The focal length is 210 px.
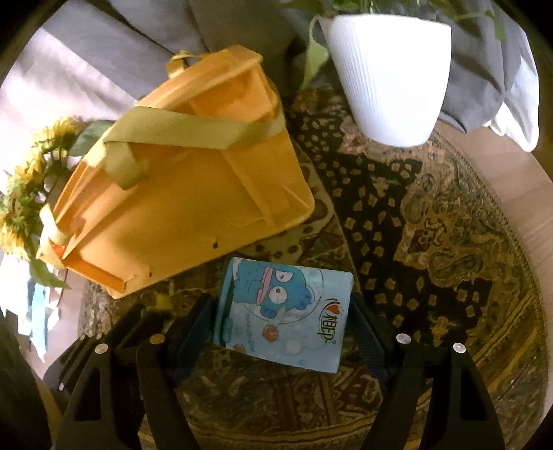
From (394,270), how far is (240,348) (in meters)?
0.125

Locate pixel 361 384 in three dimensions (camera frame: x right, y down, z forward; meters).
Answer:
(0.057, 0.101, 0.114)

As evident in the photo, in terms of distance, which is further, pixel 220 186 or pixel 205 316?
pixel 220 186

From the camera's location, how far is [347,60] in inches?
5.55

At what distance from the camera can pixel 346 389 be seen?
0.116 meters

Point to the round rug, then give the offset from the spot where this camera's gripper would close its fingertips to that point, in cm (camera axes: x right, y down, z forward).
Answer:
(449, 242), offset (14.4, -3.2, 1.0)

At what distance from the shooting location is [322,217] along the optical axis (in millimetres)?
192

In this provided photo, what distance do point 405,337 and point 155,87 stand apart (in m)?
0.420

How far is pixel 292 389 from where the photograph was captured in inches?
4.96

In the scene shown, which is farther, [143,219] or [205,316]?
[143,219]

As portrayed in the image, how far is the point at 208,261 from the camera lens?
8.10 inches

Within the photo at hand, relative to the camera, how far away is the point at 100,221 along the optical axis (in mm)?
126

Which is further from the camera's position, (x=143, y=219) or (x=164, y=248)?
(x=164, y=248)

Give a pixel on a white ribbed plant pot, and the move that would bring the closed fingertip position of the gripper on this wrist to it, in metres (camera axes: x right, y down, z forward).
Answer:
[390,76], offset (0.099, -0.180, 0.001)

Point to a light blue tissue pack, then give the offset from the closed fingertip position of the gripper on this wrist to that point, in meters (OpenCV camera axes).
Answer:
(287, 311), offset (0.003, -0.002, -0.033)

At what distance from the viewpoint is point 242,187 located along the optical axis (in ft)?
0.498

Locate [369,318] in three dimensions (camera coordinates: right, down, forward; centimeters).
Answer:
(4.0, 3.6, 8.3)

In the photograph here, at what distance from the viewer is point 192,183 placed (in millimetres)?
134

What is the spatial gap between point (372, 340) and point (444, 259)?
11.7 cm

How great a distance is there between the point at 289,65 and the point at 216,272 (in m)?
0.312
